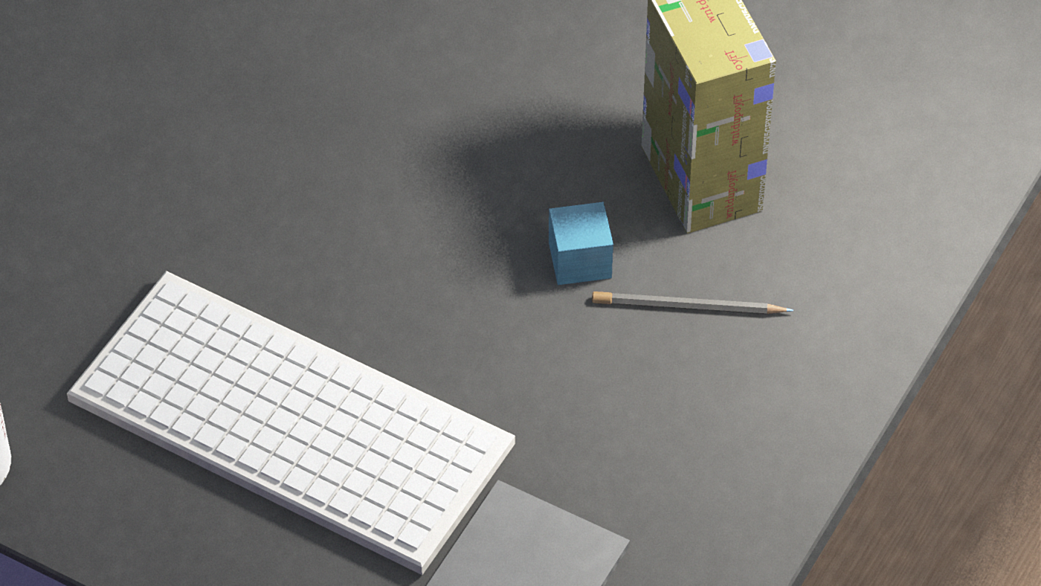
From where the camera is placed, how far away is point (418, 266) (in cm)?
258.8

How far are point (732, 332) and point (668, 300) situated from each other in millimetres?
54

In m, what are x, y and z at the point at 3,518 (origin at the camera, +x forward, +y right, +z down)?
(2.449, -0.368, 0.161)

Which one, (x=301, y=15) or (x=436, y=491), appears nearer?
(x=436, y=491)

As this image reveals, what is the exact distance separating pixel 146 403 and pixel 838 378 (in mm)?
505

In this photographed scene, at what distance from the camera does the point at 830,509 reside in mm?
2454

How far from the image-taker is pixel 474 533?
2.433 m

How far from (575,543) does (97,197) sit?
1.585 feet

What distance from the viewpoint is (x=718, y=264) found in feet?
8.496

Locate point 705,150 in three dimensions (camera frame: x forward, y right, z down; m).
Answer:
(2.535, 0.136, -0.105)

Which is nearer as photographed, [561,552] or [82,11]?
[561,552]

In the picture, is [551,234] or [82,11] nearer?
[551,234]

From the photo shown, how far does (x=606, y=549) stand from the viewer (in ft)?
7.955

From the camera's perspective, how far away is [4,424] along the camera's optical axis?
96.10 inches

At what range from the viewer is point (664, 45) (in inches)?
99.17

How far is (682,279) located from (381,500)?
30.6 cm

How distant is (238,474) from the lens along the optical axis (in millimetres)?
2456
